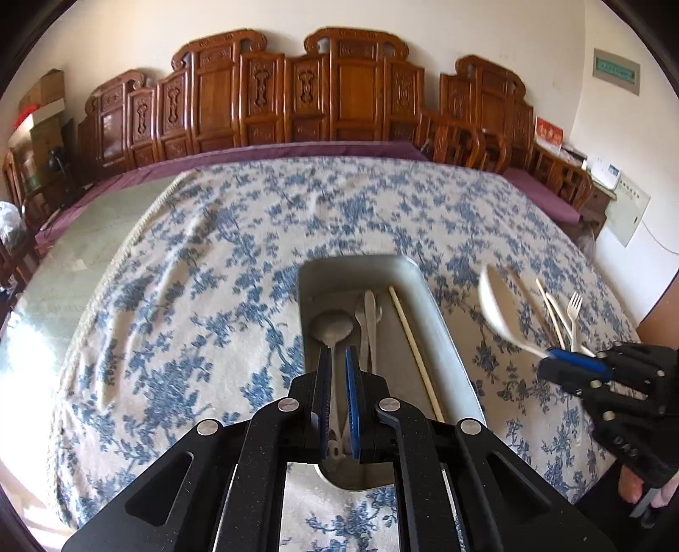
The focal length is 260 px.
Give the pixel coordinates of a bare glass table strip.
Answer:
(64,272)

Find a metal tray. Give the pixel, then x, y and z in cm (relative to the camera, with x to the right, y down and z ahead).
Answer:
(441,323), at (8.8, 2.9, 21.0)

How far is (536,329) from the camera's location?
270 millimetres

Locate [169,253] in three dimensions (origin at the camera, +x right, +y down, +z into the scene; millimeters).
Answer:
(-259, -54, 336)

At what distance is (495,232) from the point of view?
424 millimetres

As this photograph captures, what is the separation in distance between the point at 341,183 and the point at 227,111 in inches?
38.51

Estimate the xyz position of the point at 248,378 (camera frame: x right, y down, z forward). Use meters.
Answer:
(-0.084, 0.083, 0.220)

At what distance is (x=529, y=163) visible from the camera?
1.176m

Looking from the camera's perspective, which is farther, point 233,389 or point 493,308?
point 233,389

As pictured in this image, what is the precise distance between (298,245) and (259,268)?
0.218ft

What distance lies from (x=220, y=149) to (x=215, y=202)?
0.905 metres

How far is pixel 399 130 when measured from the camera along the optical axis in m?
1.122

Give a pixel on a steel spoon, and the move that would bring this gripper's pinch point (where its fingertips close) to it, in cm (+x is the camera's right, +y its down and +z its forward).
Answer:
(333, 328), offset (-0.5, 0.5, 13.3)

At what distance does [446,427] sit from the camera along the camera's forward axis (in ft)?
0.236

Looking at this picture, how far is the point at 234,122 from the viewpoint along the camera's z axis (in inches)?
39.99

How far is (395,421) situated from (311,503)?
15.0cm

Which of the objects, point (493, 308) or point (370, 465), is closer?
point (493, 308)

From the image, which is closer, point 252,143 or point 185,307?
point 185,307

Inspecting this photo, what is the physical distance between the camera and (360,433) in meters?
0.070

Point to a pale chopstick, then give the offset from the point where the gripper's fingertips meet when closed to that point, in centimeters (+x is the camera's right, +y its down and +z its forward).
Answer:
[414,348], offset (7.4, 2.4, 11.6)

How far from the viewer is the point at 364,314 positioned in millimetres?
260
